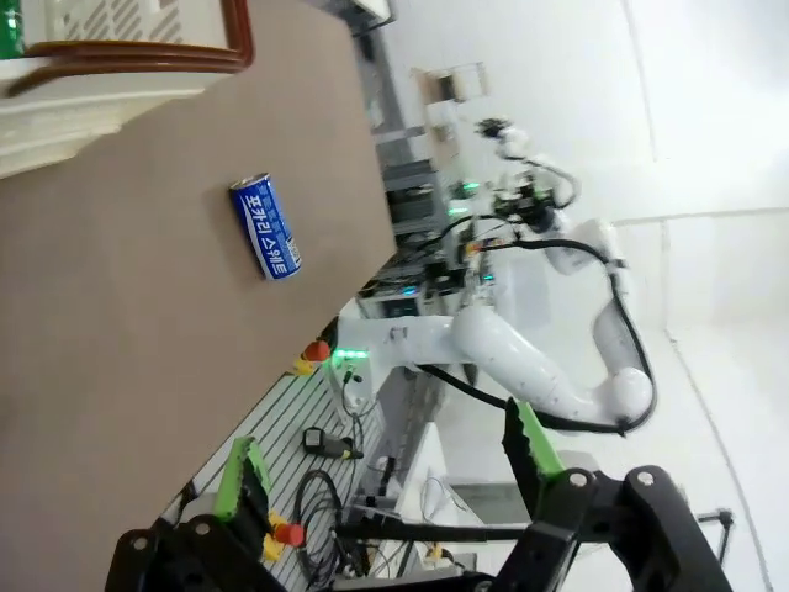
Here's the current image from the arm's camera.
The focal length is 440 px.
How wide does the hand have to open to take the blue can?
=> 5.1 centimetres
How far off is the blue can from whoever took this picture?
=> 51.7 centimetres
